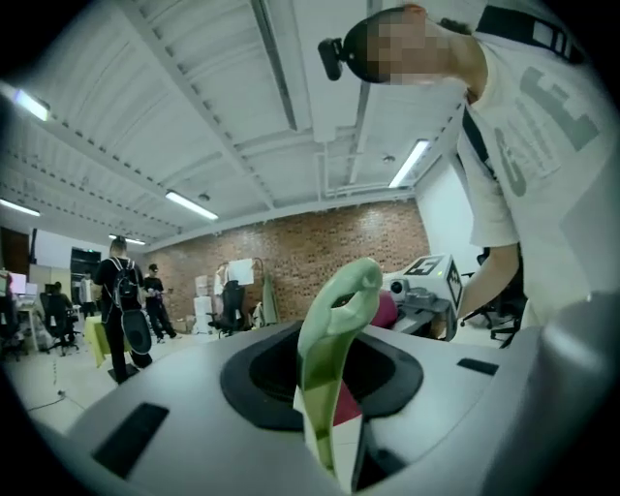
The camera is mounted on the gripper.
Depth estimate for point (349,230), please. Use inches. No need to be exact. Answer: The camera is 123 in from point (349,230).
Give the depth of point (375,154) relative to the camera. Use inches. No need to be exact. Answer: Looks like 87 in.
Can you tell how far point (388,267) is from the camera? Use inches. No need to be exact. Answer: Roughly 115 in.
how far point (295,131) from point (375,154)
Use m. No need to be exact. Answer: Around 1.54 m.
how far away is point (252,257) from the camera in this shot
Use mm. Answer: The depth is 3160 mm.
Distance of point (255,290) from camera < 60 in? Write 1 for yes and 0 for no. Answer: 0
